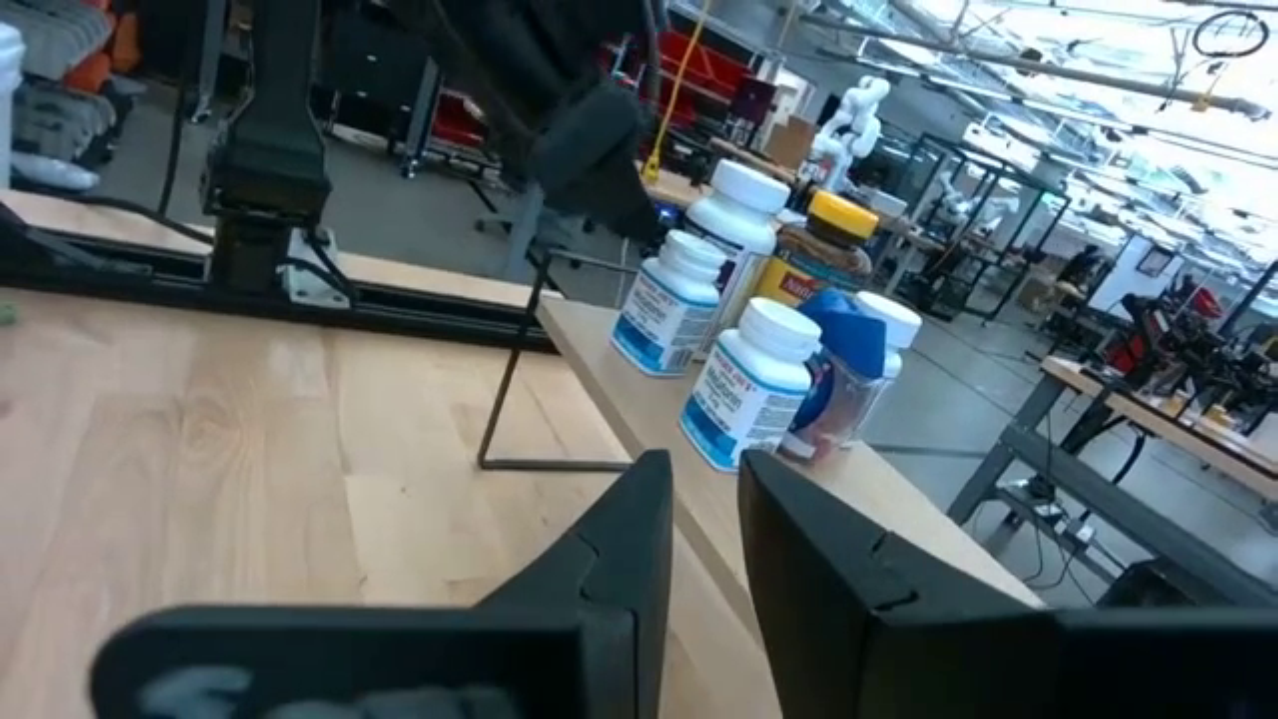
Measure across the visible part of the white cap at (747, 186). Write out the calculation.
Real size ≈ 4.8 cm
Endpoints: (716, 172), (783, 203)
Size in the image = sqrt((783 - 716)^2 + (203 - 172)^2) = 74 px
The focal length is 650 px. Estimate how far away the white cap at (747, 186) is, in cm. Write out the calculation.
Distance = focal length * real size / size in the image = 650 * 4.8 / 74 = 42.2 cm
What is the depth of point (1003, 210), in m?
5.358
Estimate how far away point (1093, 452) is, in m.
2.821
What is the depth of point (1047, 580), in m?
2.507
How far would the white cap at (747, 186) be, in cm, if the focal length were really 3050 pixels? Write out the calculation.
Distance = focal length * real size / size in the image = 3050 * 4.8 / 74 = 197.8 cm
